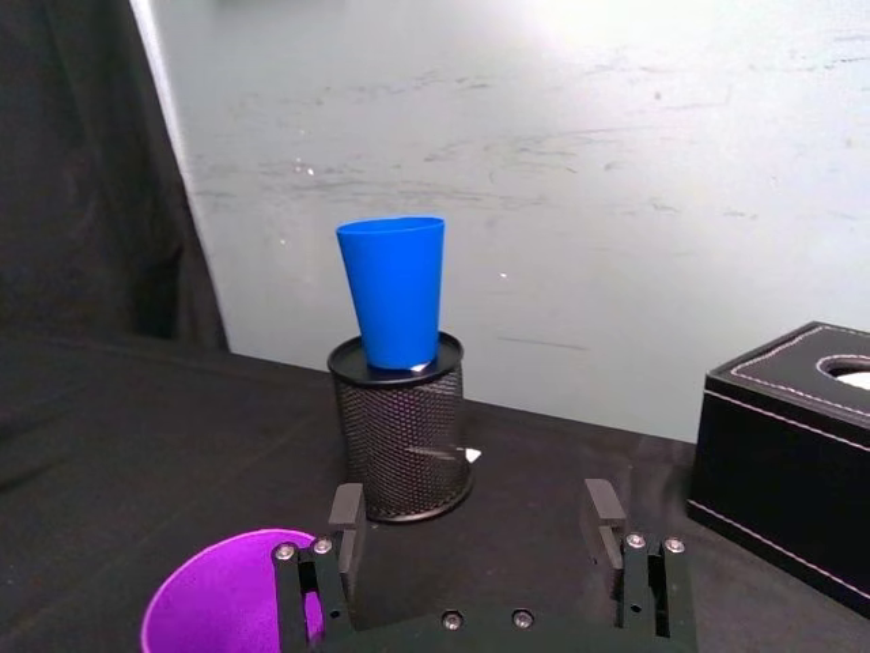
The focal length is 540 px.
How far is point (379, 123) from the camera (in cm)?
74.5
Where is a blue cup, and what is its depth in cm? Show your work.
Pixel: (396, 290)
Endpoints: (351, 293), (441, 293)
Apparent size = 441 - 351 = 90 px
Actual size ≈ 5.2 cm
Distance from the camera = focal length × actual size / apparent size = 540 × 5.2 / 90 = 31.2 cm
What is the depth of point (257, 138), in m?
0.871
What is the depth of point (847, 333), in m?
0.331
